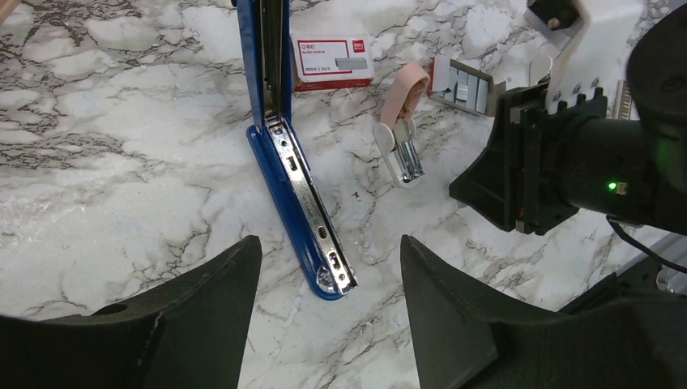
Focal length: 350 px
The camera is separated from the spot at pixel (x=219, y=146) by 0.26 m.
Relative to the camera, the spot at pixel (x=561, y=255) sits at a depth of 0.41 m.
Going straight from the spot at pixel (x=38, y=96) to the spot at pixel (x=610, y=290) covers 0.60 m.
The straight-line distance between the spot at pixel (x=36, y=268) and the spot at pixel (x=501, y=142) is 0.31 m.
